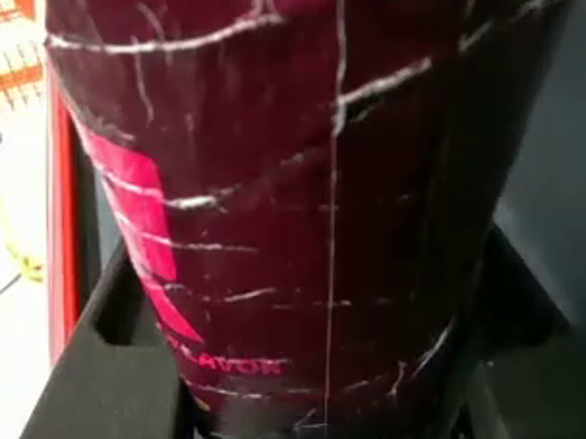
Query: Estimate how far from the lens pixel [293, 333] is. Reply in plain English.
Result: About 2.7 in from the camera.
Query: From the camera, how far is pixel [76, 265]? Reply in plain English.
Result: Roughly 8.8 in.
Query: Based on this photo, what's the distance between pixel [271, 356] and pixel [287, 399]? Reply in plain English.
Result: Somewhere around 0.4 in.
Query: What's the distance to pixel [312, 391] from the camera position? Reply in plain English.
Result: Its depth is about 3.1 in.
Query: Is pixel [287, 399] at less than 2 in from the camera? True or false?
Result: false
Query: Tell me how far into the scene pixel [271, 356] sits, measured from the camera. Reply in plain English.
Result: Pixel [271, 356] sits about 2.9 in away.
